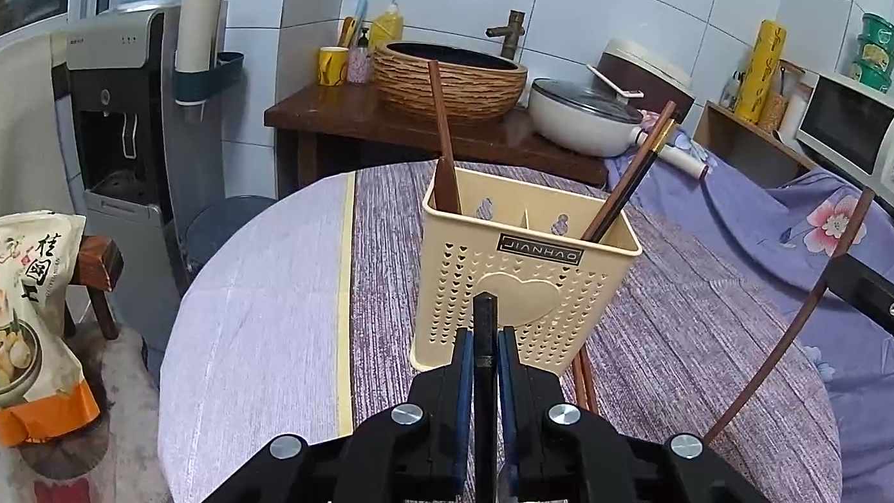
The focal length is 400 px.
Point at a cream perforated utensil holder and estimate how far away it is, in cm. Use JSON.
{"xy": [511, 246], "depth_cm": 24.0}
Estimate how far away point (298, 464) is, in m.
0.060
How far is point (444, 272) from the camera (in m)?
0.256
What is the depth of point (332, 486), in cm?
6.4
